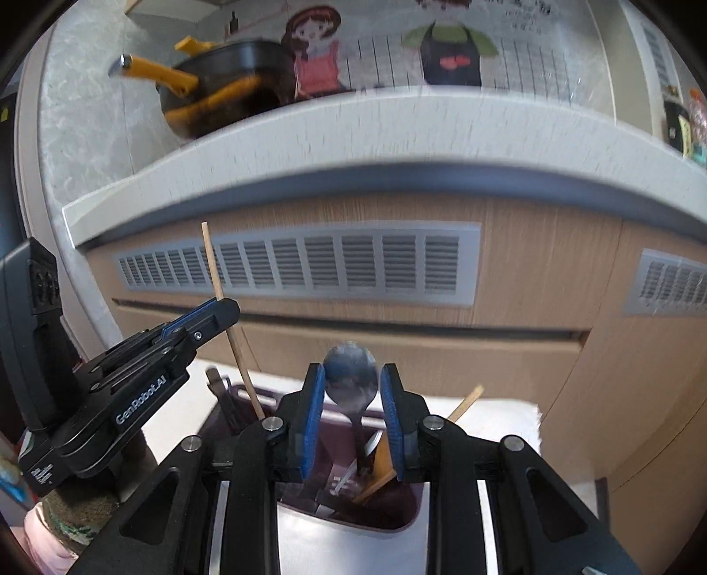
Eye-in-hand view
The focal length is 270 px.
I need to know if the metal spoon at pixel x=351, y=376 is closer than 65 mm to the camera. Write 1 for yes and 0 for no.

0

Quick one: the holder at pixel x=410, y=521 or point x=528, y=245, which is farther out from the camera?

Point x=528, y=245, I'd say.

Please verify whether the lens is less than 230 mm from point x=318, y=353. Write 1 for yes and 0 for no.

0

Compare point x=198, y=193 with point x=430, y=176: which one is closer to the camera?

I'd say point x=430, y=176.

